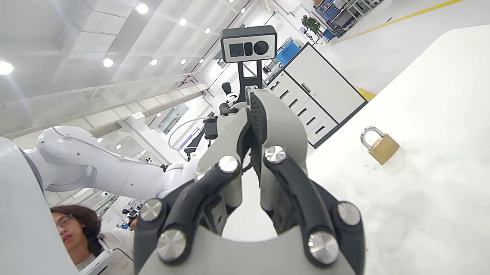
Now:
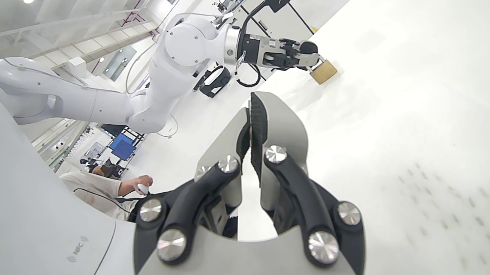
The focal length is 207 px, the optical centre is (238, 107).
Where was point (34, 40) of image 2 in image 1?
[106, 96]
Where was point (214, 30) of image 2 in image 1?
hidden
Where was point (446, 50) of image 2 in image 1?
out of view
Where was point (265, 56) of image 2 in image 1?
moved
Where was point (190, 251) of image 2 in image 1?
on the gripper
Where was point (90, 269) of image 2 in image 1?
out of view
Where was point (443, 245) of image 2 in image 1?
out of view
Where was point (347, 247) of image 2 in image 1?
on the gripper
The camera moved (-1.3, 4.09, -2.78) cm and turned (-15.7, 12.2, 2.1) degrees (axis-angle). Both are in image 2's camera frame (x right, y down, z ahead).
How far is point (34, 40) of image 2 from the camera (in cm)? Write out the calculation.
Match in image 1: (106, 96)
Lens distortion: too large to triangulate
Depth ~ 365.0 cm
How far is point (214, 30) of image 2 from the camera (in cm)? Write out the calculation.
Match in image 1: hidden, so can't triangulate
Depth ~ 38.4 cm
